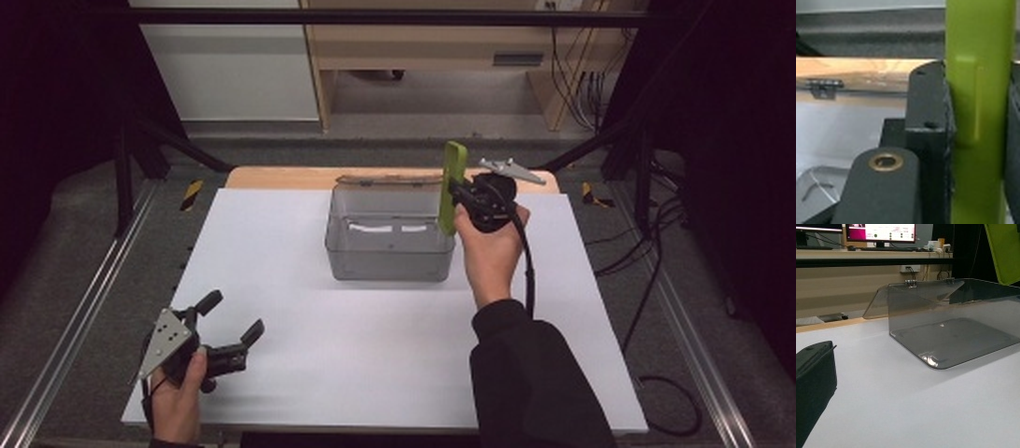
the point at (837, 125) depth ... 365 mm
the point at (881, 71) z-depth ... 481 mm
the point at (825, 31) behind the point at (978, 179) (depth) ... 1709 mm
